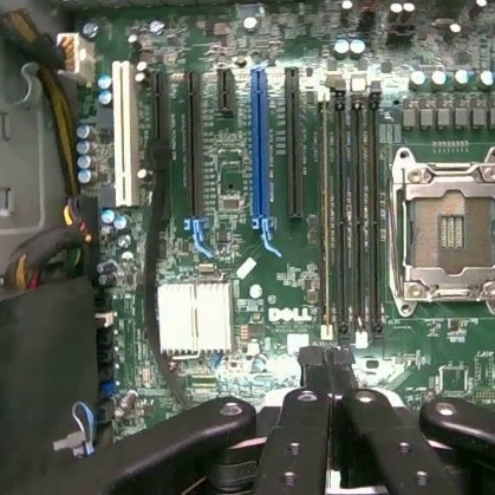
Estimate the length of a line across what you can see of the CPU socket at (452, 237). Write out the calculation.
Actual size: about 8.3 cm
Opposite edges: (452, 163), (452, 300)
Size in pixels = 300 - 163 = 137 px
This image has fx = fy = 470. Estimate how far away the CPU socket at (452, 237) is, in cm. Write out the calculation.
Depth = focal length * actual size / size in pixels = 470 * 8.3 / 137 = 28.5 cm
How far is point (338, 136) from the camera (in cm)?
28.4
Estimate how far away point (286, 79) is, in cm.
27.9
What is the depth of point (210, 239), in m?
0.292
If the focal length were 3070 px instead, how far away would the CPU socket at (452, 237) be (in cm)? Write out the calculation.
Depth = focal length * actual size / size in pixels = 3070 * 8.3 / 137 = 186.0 cm
